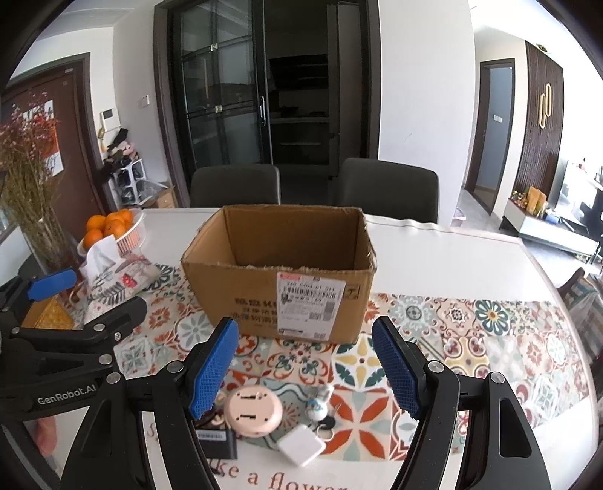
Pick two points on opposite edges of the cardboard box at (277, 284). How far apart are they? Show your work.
Physical span ≈ 20.4 cm
Edge pixels: (275, 337), (282, 205)
Span in the image = √((282 − 275)² + (337 − 205)²) = 132 px
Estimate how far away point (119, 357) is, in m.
0.29
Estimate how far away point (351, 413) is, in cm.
24.9
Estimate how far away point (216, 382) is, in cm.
8.4
